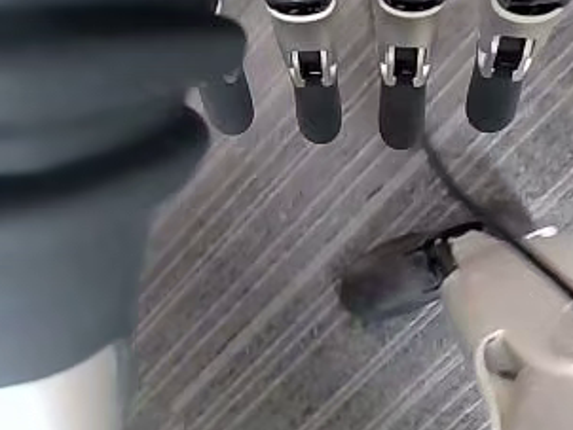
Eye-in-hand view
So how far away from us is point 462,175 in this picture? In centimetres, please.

51.1

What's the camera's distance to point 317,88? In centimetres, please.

18.8

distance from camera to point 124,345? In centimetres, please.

6.9

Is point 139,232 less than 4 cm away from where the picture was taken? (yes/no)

no

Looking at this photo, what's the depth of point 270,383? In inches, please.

23.4

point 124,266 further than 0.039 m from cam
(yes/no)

yes

